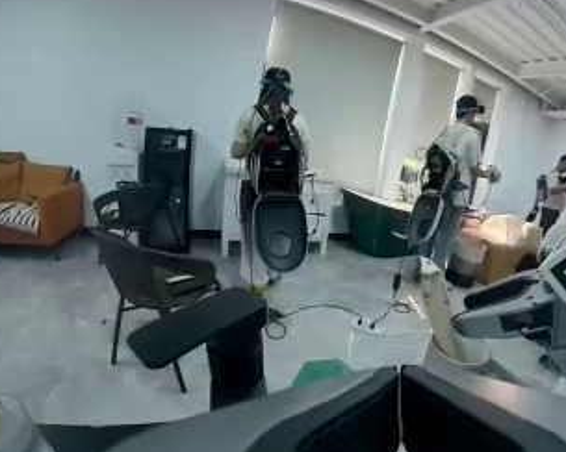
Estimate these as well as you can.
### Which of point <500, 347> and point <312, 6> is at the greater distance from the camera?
Point <312, 6>

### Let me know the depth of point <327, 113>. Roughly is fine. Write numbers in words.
Two hundred ninety-four centimetres

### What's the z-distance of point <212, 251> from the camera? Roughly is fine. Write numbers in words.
Two hundred sixty-seven centimetres

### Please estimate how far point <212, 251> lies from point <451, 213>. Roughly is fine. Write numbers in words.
Two hundred twelve centimetres

